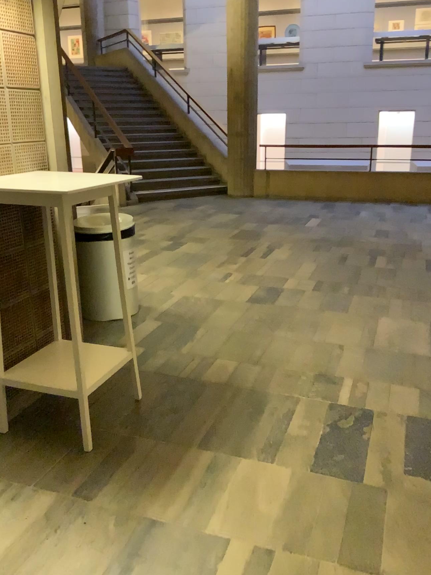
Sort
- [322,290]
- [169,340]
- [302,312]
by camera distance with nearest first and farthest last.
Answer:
[169,340] → [302,312] → [322,290]

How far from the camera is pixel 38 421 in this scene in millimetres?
2649

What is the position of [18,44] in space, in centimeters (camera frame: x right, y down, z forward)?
(-93, -115, 251)

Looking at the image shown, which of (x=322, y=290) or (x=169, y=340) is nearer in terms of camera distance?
(x=169, y=340)

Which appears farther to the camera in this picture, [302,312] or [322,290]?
[322,290]

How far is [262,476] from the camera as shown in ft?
7.35

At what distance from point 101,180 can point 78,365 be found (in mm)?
849

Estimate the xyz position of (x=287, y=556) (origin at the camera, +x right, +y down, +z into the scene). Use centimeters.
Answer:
(24, 91, 183)

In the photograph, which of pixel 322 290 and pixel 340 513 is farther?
pixel 322 290

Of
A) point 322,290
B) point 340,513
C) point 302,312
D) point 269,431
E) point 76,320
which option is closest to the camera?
point 340,513

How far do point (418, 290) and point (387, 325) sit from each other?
2.76 ft

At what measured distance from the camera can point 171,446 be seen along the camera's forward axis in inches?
97.0

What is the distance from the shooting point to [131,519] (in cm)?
202

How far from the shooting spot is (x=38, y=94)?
2680mm

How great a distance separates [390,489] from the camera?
84.6 inches

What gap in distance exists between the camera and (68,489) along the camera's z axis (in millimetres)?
2187

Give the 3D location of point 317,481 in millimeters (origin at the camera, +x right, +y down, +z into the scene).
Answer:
(414, 787, 2198)

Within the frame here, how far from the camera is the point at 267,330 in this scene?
148 inches

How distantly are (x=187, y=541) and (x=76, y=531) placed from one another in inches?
16.0

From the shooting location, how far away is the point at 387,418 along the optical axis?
2.63 m

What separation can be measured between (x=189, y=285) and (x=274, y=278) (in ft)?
2.63

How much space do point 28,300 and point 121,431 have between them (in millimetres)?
794

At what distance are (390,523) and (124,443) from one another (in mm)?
1185
